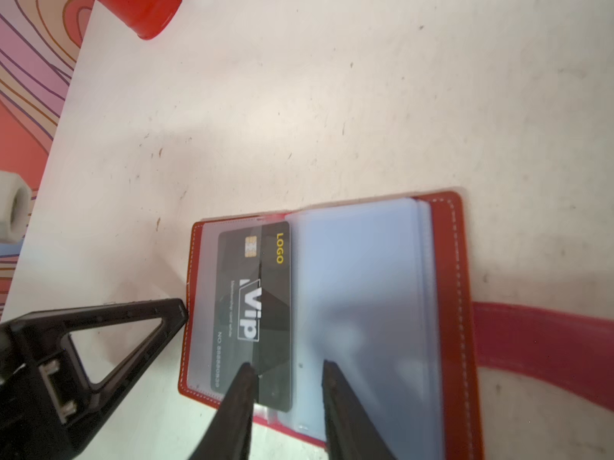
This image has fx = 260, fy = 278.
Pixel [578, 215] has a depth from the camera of 9.6 cm.
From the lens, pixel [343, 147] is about 14.1 cm away.
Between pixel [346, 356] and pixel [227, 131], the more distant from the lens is pixel [227, 131].
